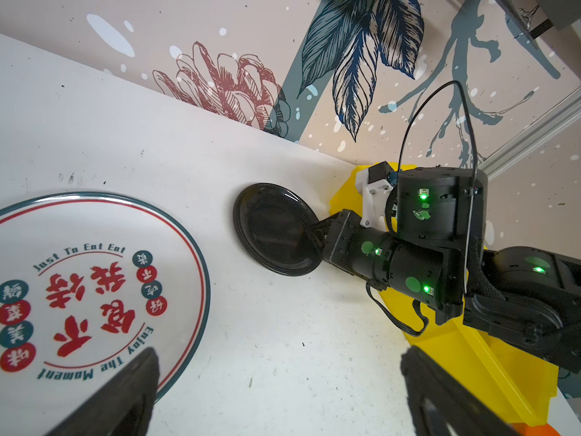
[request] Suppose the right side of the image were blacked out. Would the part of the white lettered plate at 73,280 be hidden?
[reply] No
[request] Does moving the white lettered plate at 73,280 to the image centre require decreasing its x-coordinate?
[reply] No
